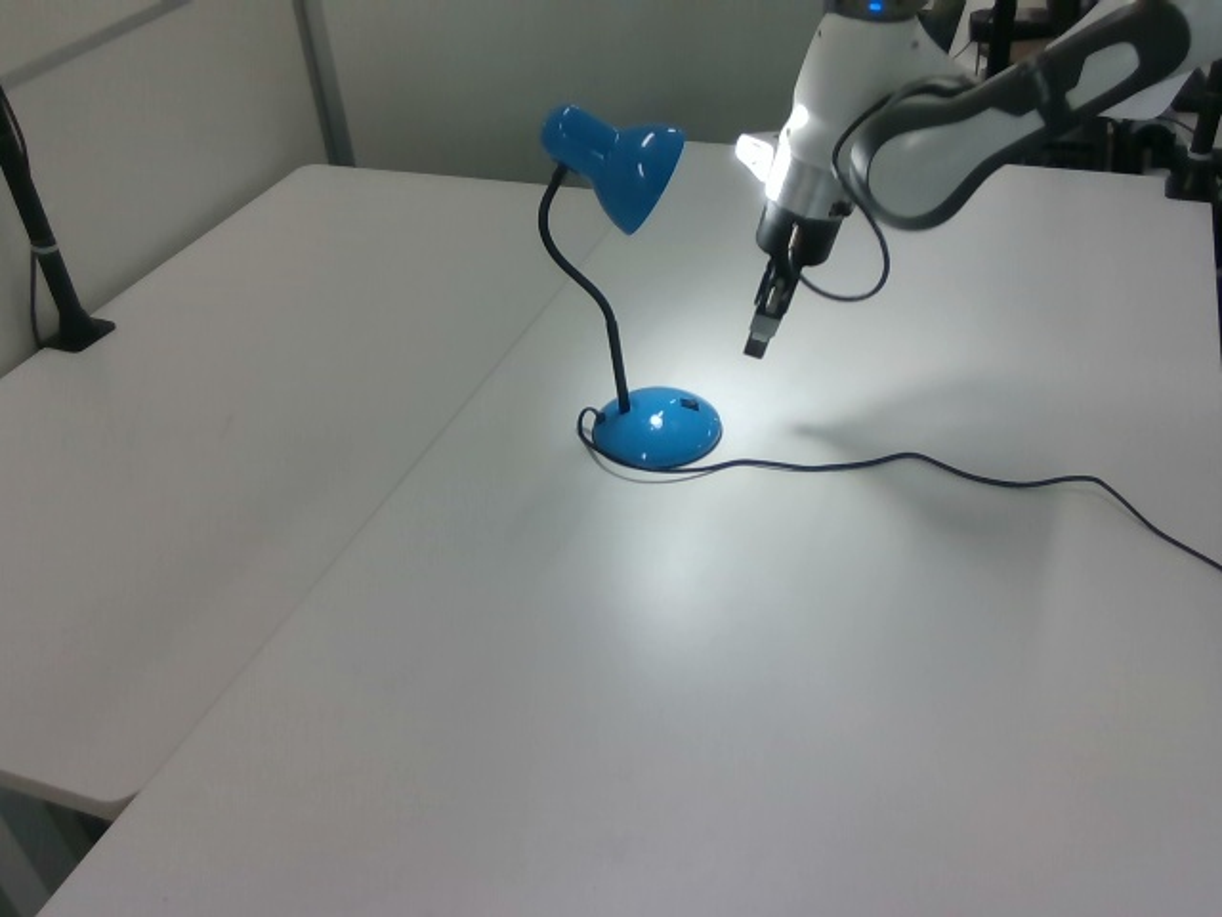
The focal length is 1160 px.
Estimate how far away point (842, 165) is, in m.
1.03
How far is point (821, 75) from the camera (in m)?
0.99
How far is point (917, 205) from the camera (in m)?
0.92
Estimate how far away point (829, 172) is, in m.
1.03
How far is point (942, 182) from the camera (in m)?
0.91
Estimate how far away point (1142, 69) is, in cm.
84.1
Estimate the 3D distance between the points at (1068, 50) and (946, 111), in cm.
9.4
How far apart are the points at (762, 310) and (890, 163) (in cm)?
22.7
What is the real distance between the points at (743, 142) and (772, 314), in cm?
16.6
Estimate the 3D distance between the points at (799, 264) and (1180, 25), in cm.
37.4
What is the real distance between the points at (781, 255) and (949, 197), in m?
0.21
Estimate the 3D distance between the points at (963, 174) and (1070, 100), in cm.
9.1
